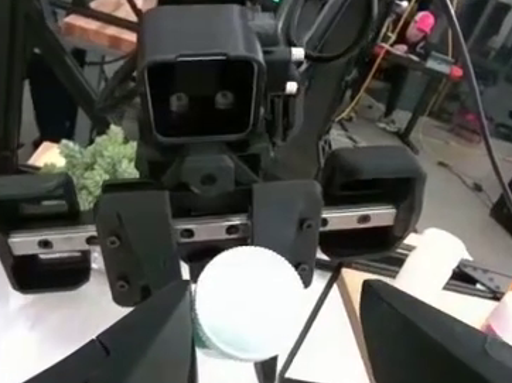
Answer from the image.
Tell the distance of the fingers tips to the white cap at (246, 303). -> About 1.1 centimeters straight-line.
